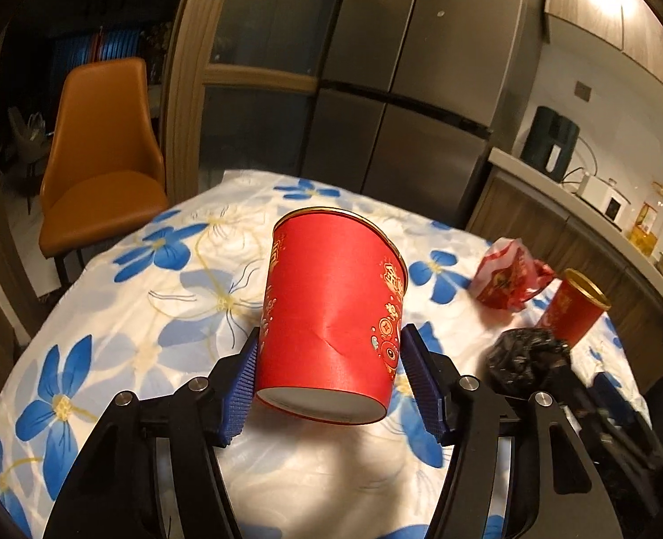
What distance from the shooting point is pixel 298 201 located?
34.6cm

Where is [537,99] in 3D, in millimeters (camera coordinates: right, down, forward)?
(1018, -835, 844)

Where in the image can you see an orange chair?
[100,158]

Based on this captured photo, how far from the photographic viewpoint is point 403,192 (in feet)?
2.866

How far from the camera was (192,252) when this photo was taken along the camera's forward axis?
21.3 cm

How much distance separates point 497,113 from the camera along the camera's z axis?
1.950ft

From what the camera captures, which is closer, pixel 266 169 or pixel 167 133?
pixel 167 133

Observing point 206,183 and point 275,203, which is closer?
point 275,203

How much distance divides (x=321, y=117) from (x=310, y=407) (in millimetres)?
1129

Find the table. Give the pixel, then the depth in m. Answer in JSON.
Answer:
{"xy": [114, 337], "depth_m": 0.129}

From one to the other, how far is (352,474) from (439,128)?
2.822 feet

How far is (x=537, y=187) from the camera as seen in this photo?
0.649 m

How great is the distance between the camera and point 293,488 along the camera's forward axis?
98 millimetres

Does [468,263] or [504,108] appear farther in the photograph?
[504,108]

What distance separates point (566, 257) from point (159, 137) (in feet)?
4.706

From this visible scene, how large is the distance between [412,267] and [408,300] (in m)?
0.058

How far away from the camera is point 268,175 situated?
0.420 meters

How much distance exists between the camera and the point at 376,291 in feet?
0.342

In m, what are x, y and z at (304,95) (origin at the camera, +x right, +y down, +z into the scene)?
(-0.119, -0.747, 0.995)
